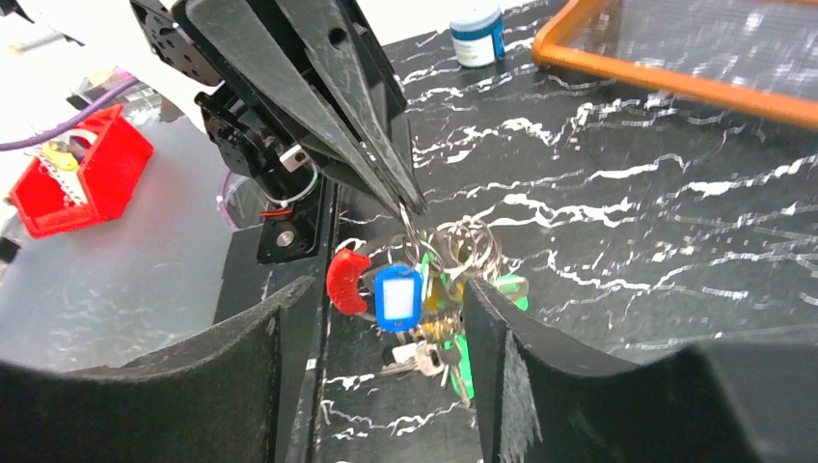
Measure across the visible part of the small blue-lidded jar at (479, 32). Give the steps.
True size ≈ 6.0 cm
Opposite edges: (452, 35), (501, 31)
Size in the image = √((501 − 452)² + (35 − 31)²) = 49 px
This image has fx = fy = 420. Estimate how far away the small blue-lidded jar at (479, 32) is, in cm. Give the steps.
Depth = focal length × true size ÷ size in the image = 420 × 6.0 ÷ 49 = 51.4 cm
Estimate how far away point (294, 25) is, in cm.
16.6
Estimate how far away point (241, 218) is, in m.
0.498
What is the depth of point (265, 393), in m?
0.094
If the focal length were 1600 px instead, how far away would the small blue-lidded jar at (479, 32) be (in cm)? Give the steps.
Depth = focal length × true size ÷ size in the image = 1600 × 6.0 ÷ 49 = 195.9 cm
